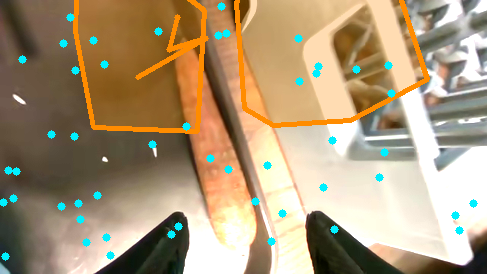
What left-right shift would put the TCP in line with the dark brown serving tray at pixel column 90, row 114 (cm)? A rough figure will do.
left: 9 centimeters

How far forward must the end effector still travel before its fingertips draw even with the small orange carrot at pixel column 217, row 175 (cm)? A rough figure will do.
about 5 centimeters

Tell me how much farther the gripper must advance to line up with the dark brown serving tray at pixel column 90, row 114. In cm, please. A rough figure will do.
about 6 centimeters

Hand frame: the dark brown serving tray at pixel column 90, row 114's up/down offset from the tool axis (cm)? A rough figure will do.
up: 2 centimeters

